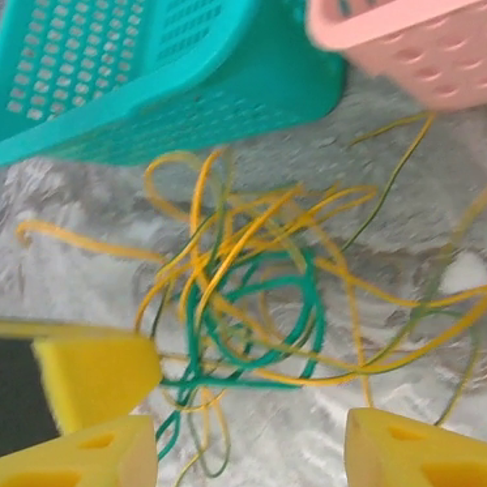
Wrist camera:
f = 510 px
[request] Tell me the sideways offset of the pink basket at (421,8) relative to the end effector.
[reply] Should be 5.0 centimetres right.
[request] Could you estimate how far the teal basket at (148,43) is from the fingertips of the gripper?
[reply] Approximately 38.5 centimetres.
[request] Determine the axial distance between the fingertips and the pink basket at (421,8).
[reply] 8.9 centimetres or so.
